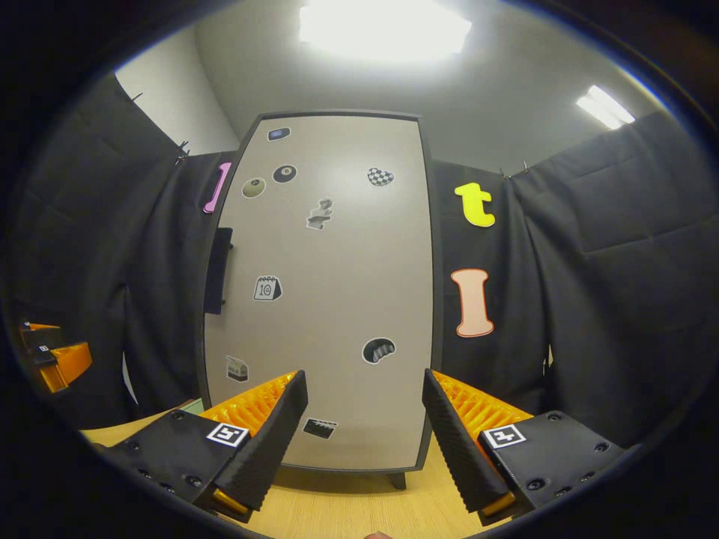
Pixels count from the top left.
The z-distance from the camera to point <319, 439> is 289 millimetres.
Checking point <169, 219> against point <236, 207>, the one with less depth is point <236, 207>.
Comparing point <525, 362> with point <355, 257>, the object at greater depth is point <525, 362>.
Of point <434, 355> and point <546, 218>, the more distant from the viewpoint is point <546, 218>.
